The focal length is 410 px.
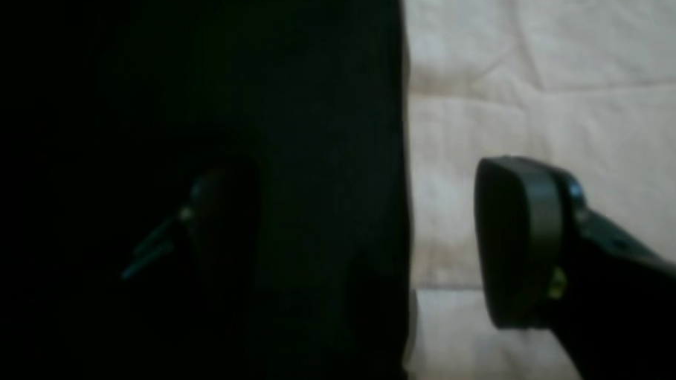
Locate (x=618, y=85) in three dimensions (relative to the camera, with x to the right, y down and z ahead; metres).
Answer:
(0.141, -0.053, 0.192)

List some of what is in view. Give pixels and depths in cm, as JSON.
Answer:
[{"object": "T-shirt", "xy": [621, 117], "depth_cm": 19.0}, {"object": "black cloth", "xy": [152, 80], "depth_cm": 21.6}]

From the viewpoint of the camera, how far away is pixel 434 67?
20.1 cm

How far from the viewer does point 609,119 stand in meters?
0.19

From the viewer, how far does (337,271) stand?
0.19 m

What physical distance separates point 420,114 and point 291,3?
0.09m

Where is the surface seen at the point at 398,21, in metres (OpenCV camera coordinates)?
(0.031, -0.086, 0.206)

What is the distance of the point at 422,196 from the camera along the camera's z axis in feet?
0.63

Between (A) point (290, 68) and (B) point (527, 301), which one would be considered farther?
(A) point (290, 68)

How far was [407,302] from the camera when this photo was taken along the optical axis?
0.608ft

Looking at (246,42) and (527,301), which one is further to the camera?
(246,42)

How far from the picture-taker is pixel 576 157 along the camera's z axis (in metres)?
0.19

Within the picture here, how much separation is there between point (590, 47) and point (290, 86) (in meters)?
0.15

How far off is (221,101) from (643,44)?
21.6cm

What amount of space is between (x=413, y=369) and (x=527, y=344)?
0.05m

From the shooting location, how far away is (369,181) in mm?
197

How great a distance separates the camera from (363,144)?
0.20 m
